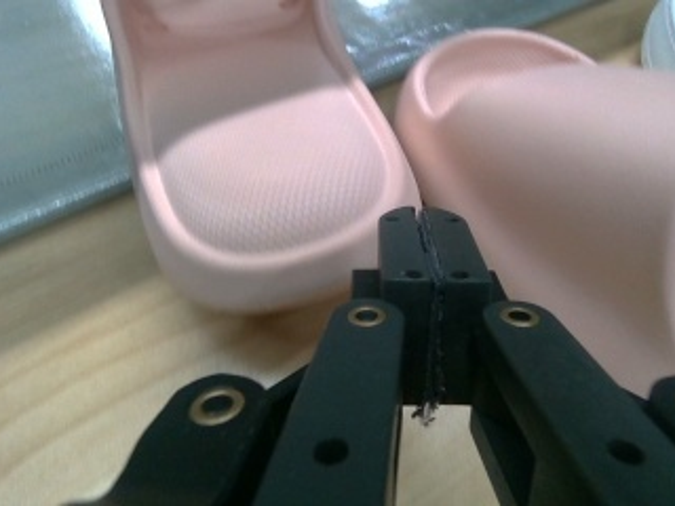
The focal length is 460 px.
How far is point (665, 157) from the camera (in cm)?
10.6
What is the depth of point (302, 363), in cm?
15.3
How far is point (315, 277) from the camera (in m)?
0.129
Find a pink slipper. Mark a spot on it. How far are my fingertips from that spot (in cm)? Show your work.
Where the fingertips would meet: at (408, 233), depth ≈ 10.8 cm
Pink slipper: at (271, 171), depth ≈ 13.8 cm
Ahead = object depth - fingertip depth = 13.8 - 10.8 = 3.0 cm
Right of the fingertips ≈ -4.0 cm
Down from the fingertips ≈ -2.0 cm
Straight-line distance = √(ahead² + right² + down²) = √(3.0² + (-4.0)² + (-2.0)²) = 5.4 cm
